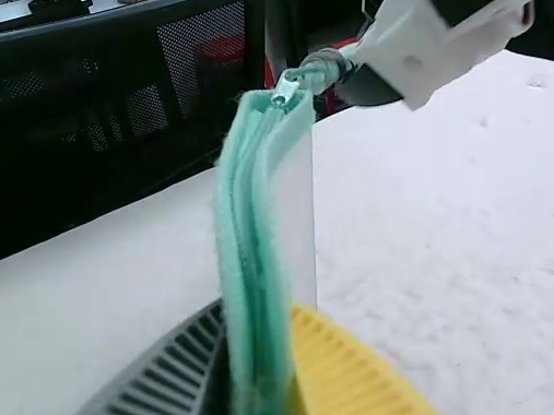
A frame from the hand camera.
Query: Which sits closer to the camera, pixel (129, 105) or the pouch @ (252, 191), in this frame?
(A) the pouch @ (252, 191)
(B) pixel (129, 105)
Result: A
